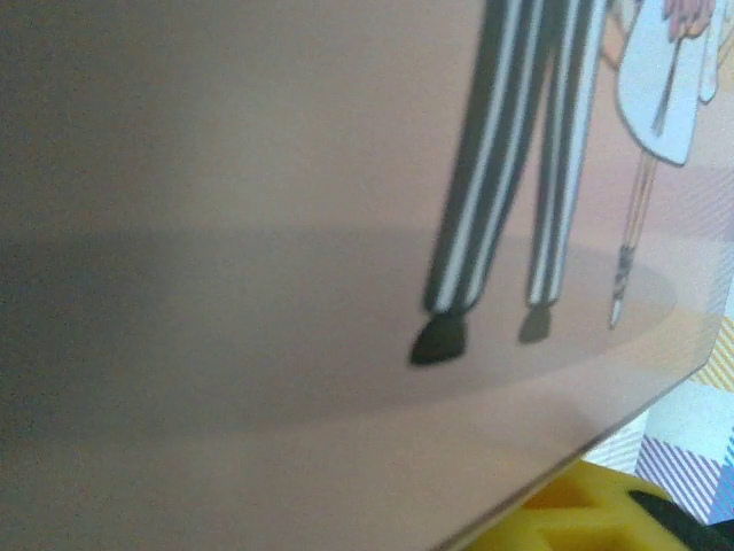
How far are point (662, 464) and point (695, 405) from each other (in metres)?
0.090

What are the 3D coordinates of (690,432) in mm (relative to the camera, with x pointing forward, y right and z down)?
(560, 415, 195)

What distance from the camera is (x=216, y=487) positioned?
0.024 metres

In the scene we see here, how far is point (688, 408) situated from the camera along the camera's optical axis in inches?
22.11

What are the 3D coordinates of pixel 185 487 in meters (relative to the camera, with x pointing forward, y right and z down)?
(0.023, -0.009, 0.011)

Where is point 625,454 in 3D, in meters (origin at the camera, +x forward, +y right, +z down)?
(0.499, 0.297, 0.198)

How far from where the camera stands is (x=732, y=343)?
533mm

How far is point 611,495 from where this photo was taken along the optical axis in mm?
62

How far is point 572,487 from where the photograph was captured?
64 mm

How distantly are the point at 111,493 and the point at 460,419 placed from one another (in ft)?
0.080

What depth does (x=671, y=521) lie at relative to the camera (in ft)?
0.183

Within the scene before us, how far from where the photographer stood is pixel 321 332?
0.027 meters

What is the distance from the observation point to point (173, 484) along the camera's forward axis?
0.89 inches

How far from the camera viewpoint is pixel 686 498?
56.4 centimetres
